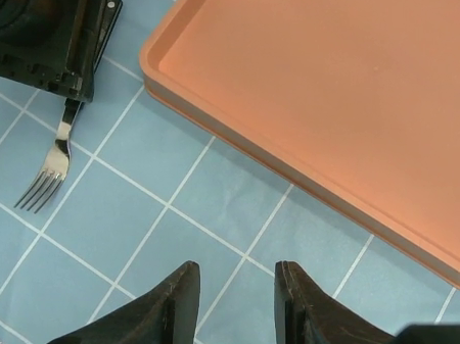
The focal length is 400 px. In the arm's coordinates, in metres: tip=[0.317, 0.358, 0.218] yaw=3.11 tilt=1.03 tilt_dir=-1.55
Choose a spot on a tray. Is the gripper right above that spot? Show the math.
Tray: at (417, 99)
Spot straight below the gripper: (260, 277)
Offset right in the image ≈ 0.136 m
Offset up in the image ≈ 0.150 m
Image right, in the arm's axes = (cos(yaw), sin(yaw)) = (cos(3.11), sin(3.11)) = (-1.000, 0.032)
Image up, in the arm's axes = (-sin(yaw), cos(yaw)) = (-0.032, -1.000)
Move = offset right × image right + offset up × image up = 0.136 × (-1.000, 0.032) + 0.150 × (-0.032, -1.000) = (-0.141, -0.146) m
Target = tip + move = (0.317, 0.358) + (-0.141, -0.146) = (0.176, 0.212) m
Distance to move = √((-0.141)² + (-0.146)²) = 0.203 m
Lined up (within 0.02 m)? 0.203 ≥ 0.02, so no
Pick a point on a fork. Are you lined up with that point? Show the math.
Fork: at (51, 176)
Spot straight below the gripper: (260, 277)
Offset right in the image ≈ -0.187 m
Offset up in the image ≈ 0.090 m
Image right, in the arm's axes = (cos(yaw), sin(yaw)) = (cos(3.11), sin(3.11)) = (-1.000, 0.032)
Image up, in the arm's axes = (-sin(yaw), cos(yaw)) = (-0.032, -1.000)
Move = offset right × image right + offset up × image up = -0.187 × (-1.000, 0.032) + 0.090 × (-0.032, -1.000) = (0.184, -0.096) m
Target = tip + move = (0.317, 0.358) + (0.184, -0.096) = (0.501, 0.262) m
Distance to move = √(0.184² + (-0.096)²) = 0.208 m
Lined up (within 0.02 m)? 0.208 ≥ 0.02, so no
